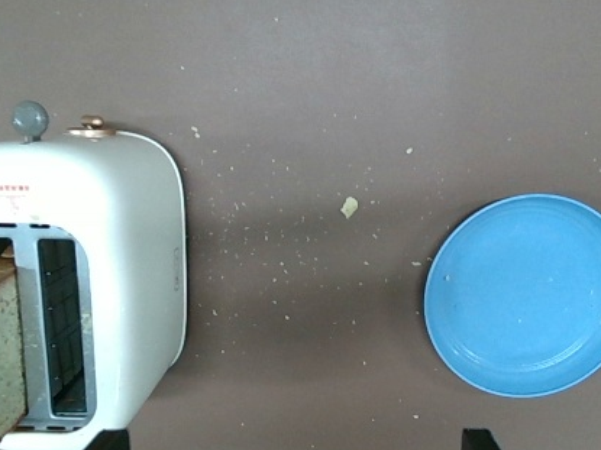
<question>The toaster at 86,201 is the goal: which vertical direction on screen gets the blue plate at 533,281 there?</question>
<answer>up</answer>
<question>Moving the blue plate at 533,281 toward the toaster at 86,201: is that a move to the left or to the right in this view?</question>
<answer>left</answer>
<question>Does pushing the gripper 3.6 inches ahead make its fingertips overshoot the toaster at 86,201? Answer yes or no.</question>
<answer>no</answer>
<question>Does moving the blue plate at 533,281 to where the toaster at 86,201 is mean moving it farther from the camera or closer to the camera?</question>
<answer>closer</answer>
